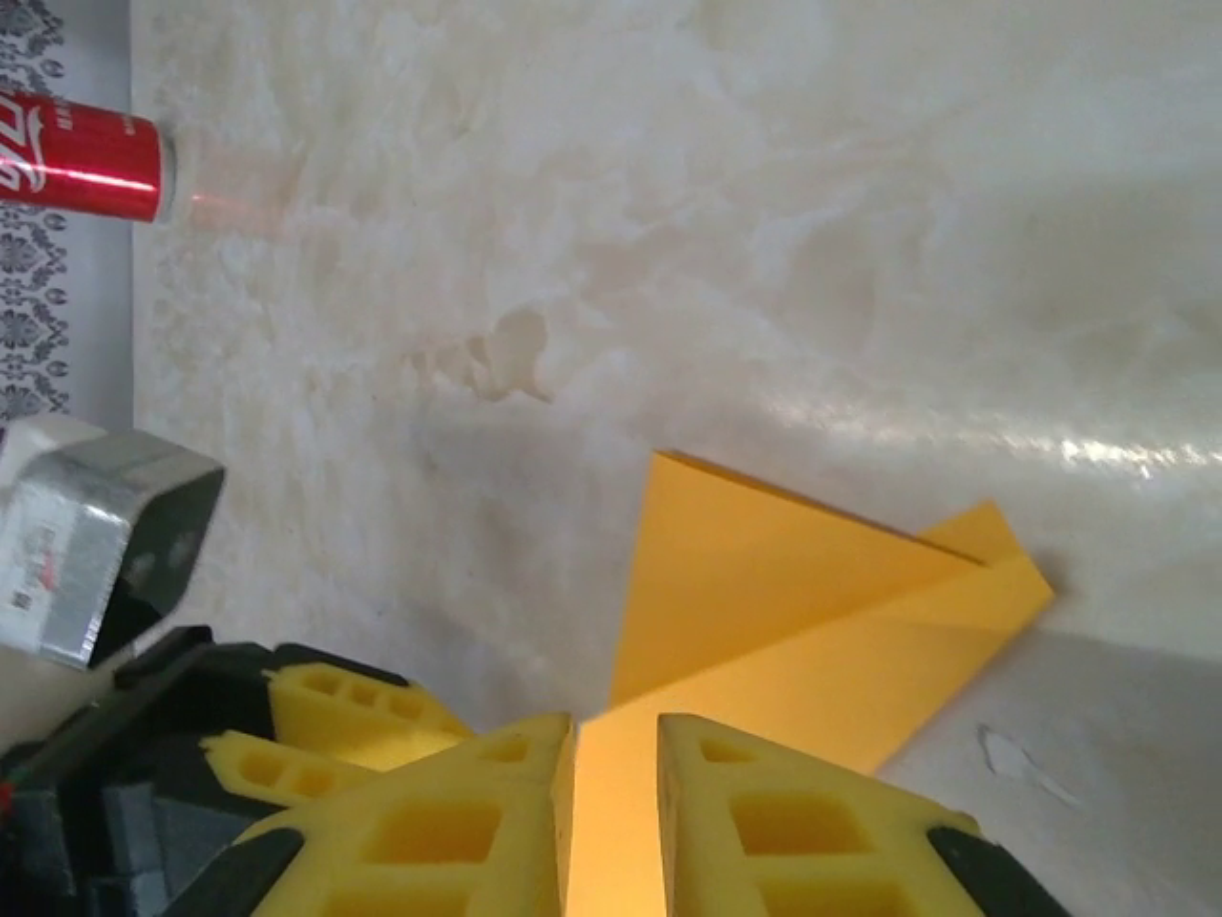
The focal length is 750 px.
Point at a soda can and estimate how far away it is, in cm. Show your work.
Pixel: (77, 163)
Edge pixels: (76, 211), (91, 107)
Size in pixels = √((91 − 76)² + (211 − 107)²) = 105 px
Real size ≈ 6.3 cm
Depth = focal length × real size / size in pixels = 750 × 6.3 / 105 = 45.0 cm
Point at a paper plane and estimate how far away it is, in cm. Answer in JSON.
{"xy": [802, 593], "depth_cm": 15.0}
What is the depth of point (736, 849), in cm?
6.1
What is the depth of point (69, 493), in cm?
14.8
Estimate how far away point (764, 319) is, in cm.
15.6
